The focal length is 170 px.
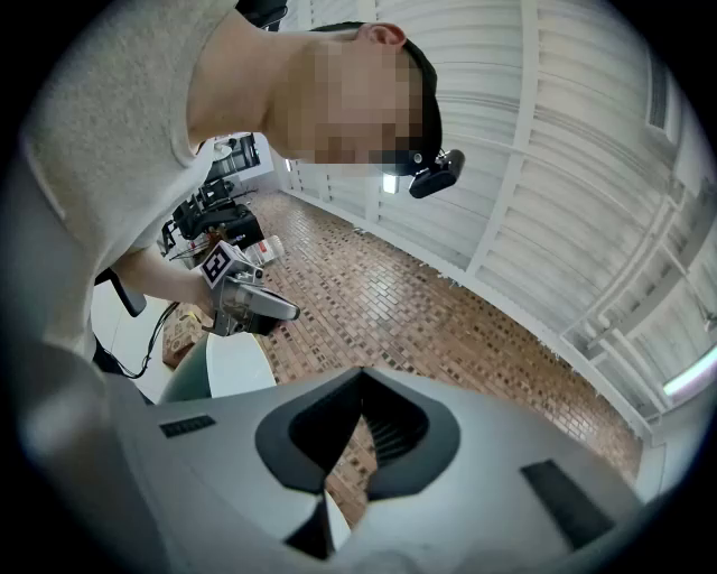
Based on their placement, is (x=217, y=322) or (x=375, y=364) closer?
(x=217, y=322)

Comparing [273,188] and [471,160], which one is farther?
[273,188]

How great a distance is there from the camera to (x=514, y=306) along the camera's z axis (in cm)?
132.8

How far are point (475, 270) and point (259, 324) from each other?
2050mm

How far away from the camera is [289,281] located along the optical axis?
65.77 inches

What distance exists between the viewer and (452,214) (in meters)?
1.667

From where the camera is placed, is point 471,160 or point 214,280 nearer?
point 214,280

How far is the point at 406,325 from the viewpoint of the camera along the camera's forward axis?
4.280 feet

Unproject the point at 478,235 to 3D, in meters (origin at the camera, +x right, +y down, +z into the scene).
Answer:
(1.246, -0.525, 1.551)

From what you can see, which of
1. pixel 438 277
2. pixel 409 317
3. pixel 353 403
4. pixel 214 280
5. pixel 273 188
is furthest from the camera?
pixel 273 188

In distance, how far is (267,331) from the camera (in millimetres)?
271

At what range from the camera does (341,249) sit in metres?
2.016

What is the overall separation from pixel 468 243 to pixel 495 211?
1.704 feet

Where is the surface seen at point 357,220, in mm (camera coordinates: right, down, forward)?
(-58, -1020, 2546)

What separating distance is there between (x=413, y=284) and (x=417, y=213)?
3.339 ft

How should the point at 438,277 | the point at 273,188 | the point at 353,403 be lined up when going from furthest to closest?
the point at 273,188 → the point at 438,277 → the point at 353,403

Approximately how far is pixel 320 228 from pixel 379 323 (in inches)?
69.49

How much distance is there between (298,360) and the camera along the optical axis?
113.2cm

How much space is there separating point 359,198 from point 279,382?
8.842ft

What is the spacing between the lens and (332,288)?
159.6 centimetres

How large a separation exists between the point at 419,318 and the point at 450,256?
110.4 cm

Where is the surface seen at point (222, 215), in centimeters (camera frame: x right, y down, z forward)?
(-158.1, -79.0, 152.0)

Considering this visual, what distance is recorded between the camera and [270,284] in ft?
5.440
